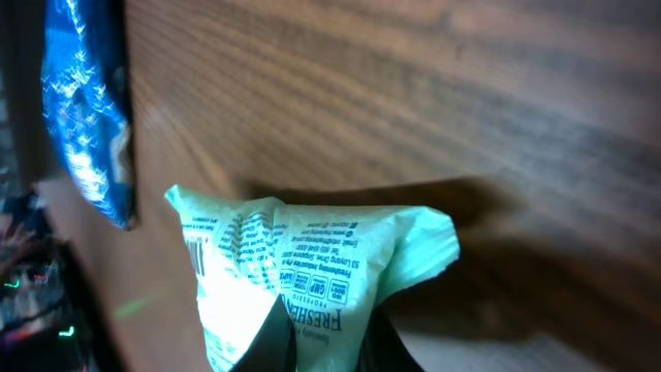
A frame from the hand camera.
Prompt: How far off is the surface at (x=216, y=329) from whoever took this picture?
Response: 0.114m

Prompt: Which lies at the greater depth: the surface at (x=473, y=199) or the surface at (x=316, y=127)?
Response: the surface at (x=316, y=127)

Prompt: I'd like the distance from the camera to the surface at (x=139, y=352).
Response: 0.328m

Prompt: I'd like to know which is nearer the camera: the surface at (x=352, y=342) or the surface at (x=323, y=32).
Response: the surface at (x=352, y=342)

Prompt: Report the depth value at the surface at (x=660, y=192).
Response: 0.066m

